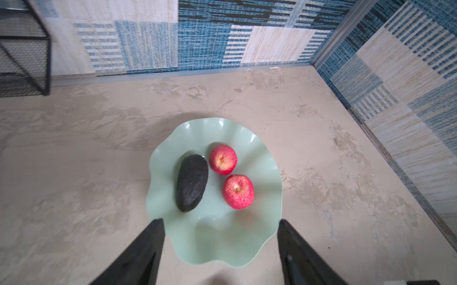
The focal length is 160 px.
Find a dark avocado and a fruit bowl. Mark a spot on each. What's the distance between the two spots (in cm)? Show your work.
Dark avocado: at (192, 176), depth: about 27.0 cm
Fruit bowl: at (213, 233), depth: about 27.2 cm
Offset across the image: about 9.7 cm
Depth offset = 27.2 - 27.0 = 0.2 cm
Total distance = sqrt(offset across the image^2 + depth offset^2) = sqrt(9.7^2 + 0.2^2) = 9.7 cm
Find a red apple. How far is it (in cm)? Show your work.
Pixel: (238, 187)
Edges: (222, 192), (254, 192)
Size in the image = 254 - 222 = 32 px
True size: about 5.6 cm
Distance = focal length * true size / size in the image = 160 * 5.6 / 32 = 28.0 cm
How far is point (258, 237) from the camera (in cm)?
25.2
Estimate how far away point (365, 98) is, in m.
0.555
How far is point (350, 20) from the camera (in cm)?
53.7
